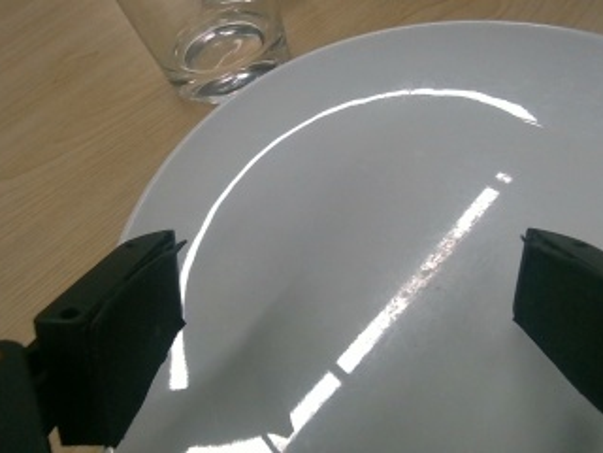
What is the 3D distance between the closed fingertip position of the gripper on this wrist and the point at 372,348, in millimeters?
29

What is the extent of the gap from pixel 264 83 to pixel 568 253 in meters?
0.12

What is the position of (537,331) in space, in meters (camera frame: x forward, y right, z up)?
(0.087, 0.051, -0.023)

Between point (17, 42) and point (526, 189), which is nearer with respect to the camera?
point (526, 189)

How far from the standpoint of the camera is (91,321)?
6.2 centimetres

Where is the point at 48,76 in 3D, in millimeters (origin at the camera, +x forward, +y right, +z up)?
(245, -153, 91)

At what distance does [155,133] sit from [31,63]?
0.435 feet

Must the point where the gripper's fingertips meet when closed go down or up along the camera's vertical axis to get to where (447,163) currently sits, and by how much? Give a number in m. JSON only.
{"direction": "up", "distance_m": 0.029}

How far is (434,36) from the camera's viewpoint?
15.8cm

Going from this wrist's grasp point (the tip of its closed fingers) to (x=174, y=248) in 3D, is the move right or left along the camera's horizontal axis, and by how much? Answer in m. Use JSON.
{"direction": "left", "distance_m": 0.039}

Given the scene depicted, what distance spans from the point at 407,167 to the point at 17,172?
0.615ft

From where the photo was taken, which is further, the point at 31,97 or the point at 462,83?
the point at 31,97

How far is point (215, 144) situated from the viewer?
15.3cm

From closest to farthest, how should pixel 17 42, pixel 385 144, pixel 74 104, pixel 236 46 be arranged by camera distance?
pixel 385 144 < pixel 236 46 < pixel 74 104 < pixel 17 42

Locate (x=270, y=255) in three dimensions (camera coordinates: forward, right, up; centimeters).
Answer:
(13.7, -1.0, -1.0)

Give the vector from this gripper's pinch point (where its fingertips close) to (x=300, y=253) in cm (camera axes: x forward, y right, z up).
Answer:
(2.3, -1.1, -0.3)

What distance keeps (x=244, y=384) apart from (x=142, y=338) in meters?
0.05

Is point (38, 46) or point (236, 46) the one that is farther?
point (38, 46)

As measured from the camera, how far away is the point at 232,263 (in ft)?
0.45

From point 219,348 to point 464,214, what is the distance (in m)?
0.09

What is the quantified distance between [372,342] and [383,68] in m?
0.11

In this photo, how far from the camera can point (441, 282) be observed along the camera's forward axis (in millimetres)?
122

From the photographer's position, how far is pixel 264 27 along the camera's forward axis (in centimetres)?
17.8

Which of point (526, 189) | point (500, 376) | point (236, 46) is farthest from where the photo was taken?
point (236, 46)

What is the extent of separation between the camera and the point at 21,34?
0.28m

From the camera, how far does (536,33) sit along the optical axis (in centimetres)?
14.6

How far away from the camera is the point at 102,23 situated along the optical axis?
0.27 meters
